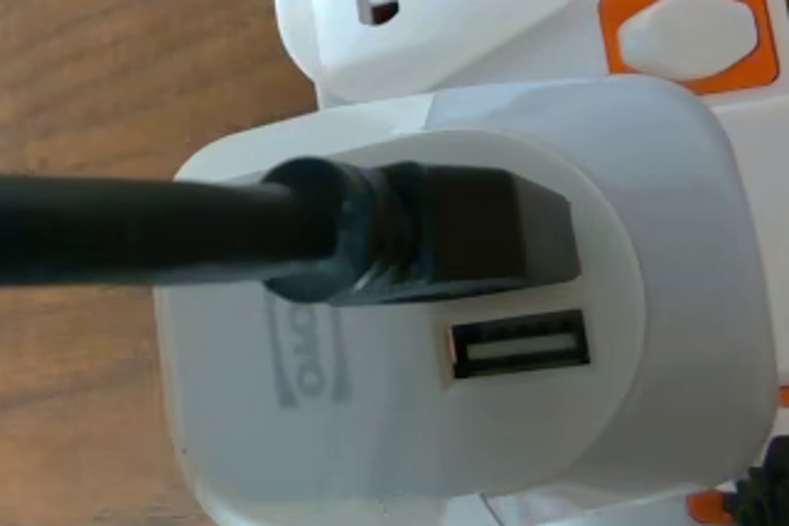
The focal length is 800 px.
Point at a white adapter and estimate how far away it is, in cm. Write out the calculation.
Location: (414, 421)
Edge pixels: (162, 355), (760, 268)
Apparent size = √((760 - 162)² + (355 - 268)²) = 604 px
Real size ≈ 6.5 cm
Depth = focal length × real size / apparent size = 800 × 6.5 / 604 = 8.6 cm
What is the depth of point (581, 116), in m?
0.08
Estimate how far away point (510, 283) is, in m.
0.06
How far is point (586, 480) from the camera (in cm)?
7.7
